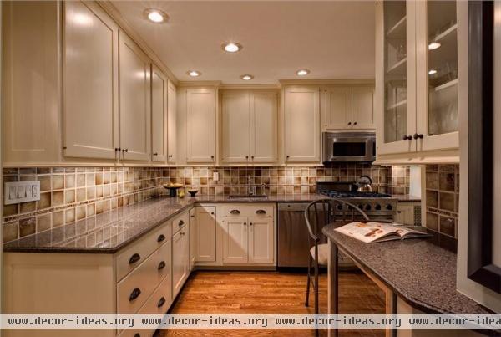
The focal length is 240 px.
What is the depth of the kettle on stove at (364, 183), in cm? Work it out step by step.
Opposite edges: (364, 175), (364, 192)
True size ≈ 23.2 cm
Size in pixels = 192 - 175 = 17 px
Distance = focal length × true size / size in pixels = 240 × 23.2 / 17 = 327.5 cm
